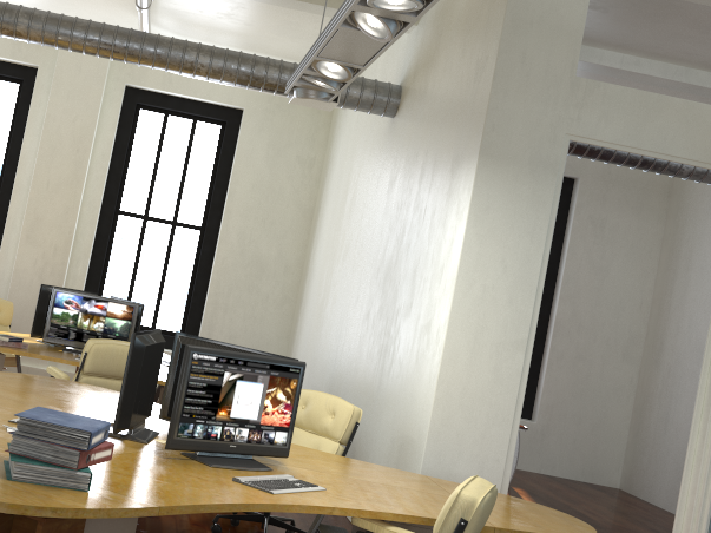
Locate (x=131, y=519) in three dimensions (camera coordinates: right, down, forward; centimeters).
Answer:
(-94, 107, 436)

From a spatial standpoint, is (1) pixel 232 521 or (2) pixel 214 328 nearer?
(1) pixel 232 521

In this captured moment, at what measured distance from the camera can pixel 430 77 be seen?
8762mm

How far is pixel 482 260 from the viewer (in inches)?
276

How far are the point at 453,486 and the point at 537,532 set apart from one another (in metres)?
0.97

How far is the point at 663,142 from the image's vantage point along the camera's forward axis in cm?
725

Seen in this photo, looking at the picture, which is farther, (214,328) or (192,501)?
(214,328)

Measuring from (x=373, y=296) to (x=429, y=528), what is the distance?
4.08 metres

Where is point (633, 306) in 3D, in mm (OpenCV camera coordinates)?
(3656, 514, 14619)

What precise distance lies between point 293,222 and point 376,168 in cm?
364

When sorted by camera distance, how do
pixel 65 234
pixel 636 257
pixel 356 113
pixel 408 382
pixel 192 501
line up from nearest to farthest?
pixel 192 501
pixel 408 382
pixel 356 113
pixel 65 234
pixel 636 257

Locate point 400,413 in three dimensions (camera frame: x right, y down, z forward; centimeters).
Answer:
(31, 105, 766)

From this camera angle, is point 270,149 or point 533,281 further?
point 270,149

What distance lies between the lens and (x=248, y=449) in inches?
208

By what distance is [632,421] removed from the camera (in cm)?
1455

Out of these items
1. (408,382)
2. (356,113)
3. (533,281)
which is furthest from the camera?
(356,113)

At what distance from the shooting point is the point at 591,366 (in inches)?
571

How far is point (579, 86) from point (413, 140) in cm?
206

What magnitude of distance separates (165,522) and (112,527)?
2697 millimetres

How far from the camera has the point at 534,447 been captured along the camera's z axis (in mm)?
14340

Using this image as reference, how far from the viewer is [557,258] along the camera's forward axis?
14.6 meters

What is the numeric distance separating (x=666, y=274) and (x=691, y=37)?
18.6 feet

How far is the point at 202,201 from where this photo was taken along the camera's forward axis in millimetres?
21380
